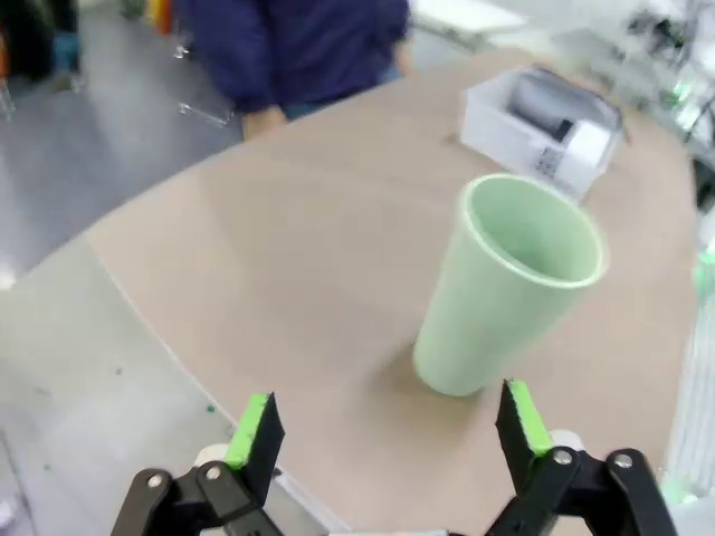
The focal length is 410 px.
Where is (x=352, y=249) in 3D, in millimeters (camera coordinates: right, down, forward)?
(-5, -24, 396)

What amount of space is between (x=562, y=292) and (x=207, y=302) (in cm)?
27.9

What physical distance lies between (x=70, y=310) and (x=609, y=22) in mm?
3554

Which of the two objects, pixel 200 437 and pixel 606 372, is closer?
pixel 606 372

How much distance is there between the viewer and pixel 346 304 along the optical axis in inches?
13.96

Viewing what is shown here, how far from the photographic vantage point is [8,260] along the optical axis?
1257 millimetres

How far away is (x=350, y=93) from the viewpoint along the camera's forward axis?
73.1cm

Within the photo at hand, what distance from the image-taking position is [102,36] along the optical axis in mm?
2805

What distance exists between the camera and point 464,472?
27.3cm

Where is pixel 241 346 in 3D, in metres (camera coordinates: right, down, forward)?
(-0.094, 0.059, 0.314)

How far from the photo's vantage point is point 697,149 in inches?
51.90

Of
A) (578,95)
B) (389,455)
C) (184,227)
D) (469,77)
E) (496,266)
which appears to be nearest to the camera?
(496,266)

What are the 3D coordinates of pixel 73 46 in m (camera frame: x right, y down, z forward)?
(-1.998, -1.599, 1.998)

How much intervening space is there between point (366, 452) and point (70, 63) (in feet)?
10.436

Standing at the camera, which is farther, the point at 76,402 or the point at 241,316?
the point at 76,402

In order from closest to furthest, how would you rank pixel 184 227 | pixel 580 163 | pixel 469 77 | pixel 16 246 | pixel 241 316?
pixel 241 316 → pixel 184 227 → pixel 580 163 → pixel 469 77 → pixel 16 246

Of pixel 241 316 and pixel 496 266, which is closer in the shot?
pixel 496 266

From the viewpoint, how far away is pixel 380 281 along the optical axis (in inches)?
14.78

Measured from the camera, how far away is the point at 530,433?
0.101 m

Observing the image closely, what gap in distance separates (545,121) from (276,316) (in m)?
0.579

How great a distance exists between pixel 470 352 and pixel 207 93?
2394 mm

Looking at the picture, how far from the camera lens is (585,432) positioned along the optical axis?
1.033ft

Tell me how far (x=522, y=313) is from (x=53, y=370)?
1.475 metres
